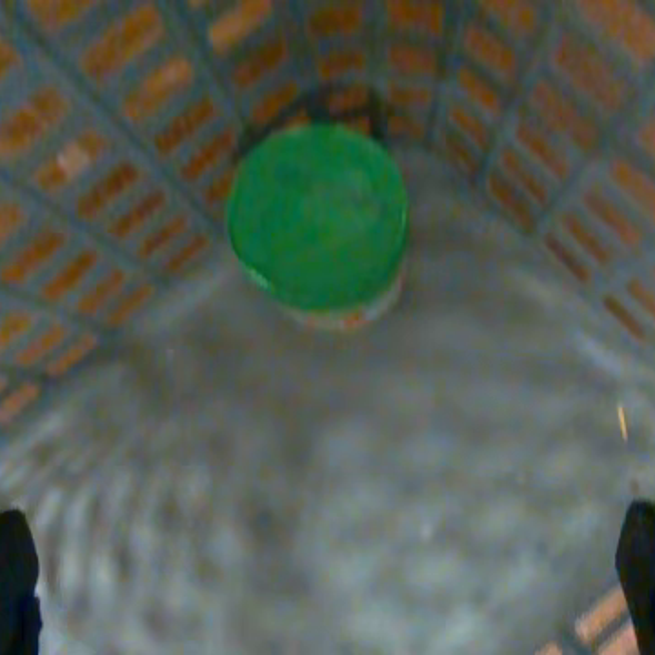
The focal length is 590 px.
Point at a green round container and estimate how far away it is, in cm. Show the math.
Position in the image: (319, 191)
Edges: (228, 227), (406, 227)
Size in the image = 406 - 228 = 178 px
Real size ≈ 6.4 cm
Depth = focal length · real size / size in the image = 590 · 6.4 / 178 = 21.2 cm
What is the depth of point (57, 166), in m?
0.187
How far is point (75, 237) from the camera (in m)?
0.218
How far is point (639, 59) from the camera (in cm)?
14.9
